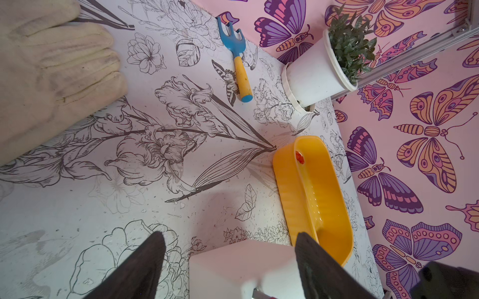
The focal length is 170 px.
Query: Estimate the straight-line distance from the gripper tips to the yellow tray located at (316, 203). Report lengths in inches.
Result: 16.3
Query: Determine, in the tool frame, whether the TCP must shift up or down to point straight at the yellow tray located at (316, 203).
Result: down
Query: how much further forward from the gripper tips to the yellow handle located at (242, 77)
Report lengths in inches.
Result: 12.7
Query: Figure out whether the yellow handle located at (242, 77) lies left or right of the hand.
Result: right
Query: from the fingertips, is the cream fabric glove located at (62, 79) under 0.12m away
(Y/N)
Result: N
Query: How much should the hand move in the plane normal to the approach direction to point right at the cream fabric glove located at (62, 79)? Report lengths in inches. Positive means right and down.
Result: [-7.1, -2.7]
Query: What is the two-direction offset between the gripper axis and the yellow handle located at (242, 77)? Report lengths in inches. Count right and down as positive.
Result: [0.9, -2.0]
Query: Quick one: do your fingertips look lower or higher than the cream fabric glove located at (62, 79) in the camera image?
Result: lower
